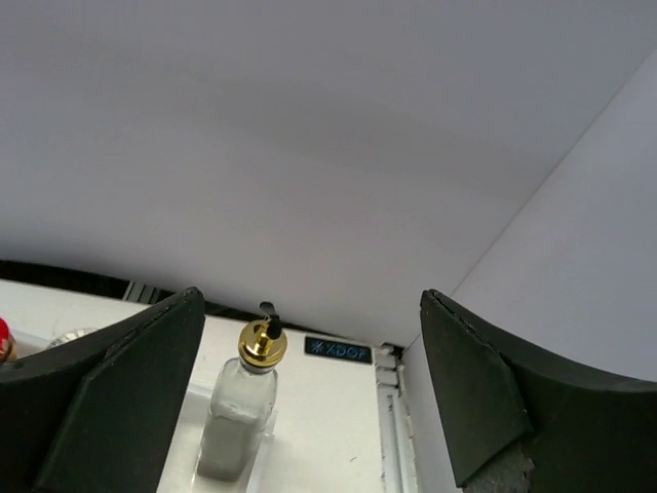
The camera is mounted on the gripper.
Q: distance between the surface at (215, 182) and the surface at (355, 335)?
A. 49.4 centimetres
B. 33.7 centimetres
B. 33.7 centimetres
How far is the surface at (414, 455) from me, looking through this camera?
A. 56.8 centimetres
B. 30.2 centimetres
A. 56.8 centimetres
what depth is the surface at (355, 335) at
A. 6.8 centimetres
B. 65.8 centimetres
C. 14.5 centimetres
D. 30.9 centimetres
B. 65.8 centimetres
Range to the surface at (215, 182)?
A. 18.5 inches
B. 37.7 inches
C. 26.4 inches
A. 18.5 inches
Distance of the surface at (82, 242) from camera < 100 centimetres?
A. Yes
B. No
A. Yes
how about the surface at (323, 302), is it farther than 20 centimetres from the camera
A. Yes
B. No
A. Yes
